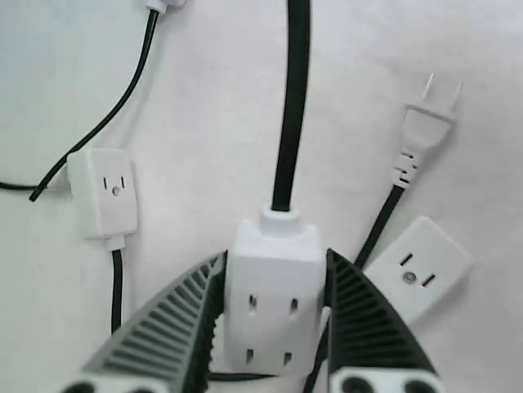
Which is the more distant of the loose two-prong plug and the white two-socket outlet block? loose two-prong plug
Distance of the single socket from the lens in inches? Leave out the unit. 7.3
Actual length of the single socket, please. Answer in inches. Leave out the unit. 1.8
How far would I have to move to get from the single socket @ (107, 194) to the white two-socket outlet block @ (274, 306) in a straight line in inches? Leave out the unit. 4.5
